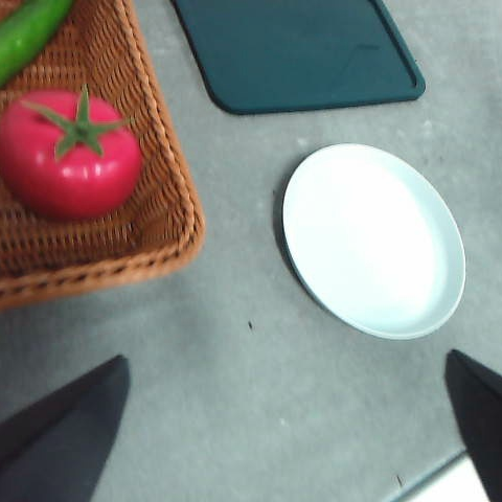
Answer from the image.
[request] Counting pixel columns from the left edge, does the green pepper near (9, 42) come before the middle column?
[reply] yes
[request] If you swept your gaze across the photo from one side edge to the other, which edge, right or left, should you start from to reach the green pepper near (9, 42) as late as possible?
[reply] right
